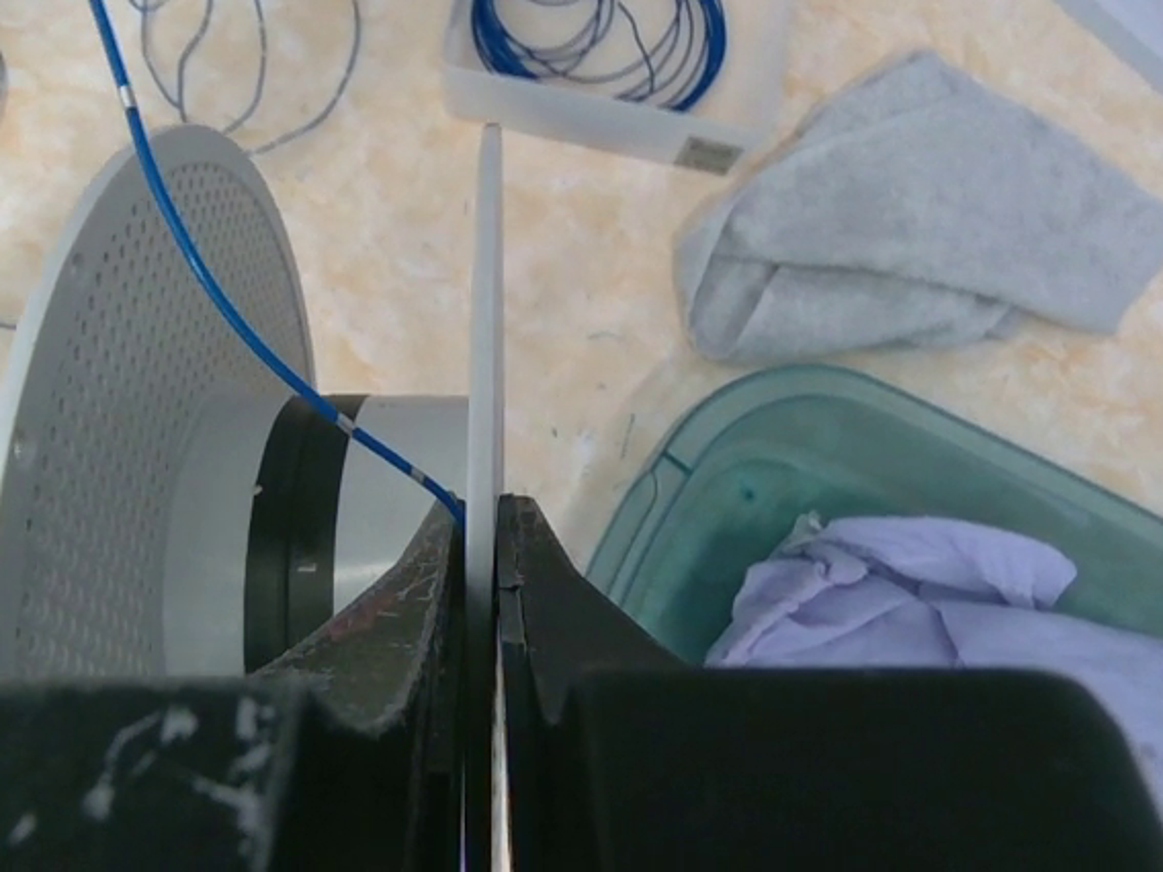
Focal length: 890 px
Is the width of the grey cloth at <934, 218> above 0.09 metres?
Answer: yes
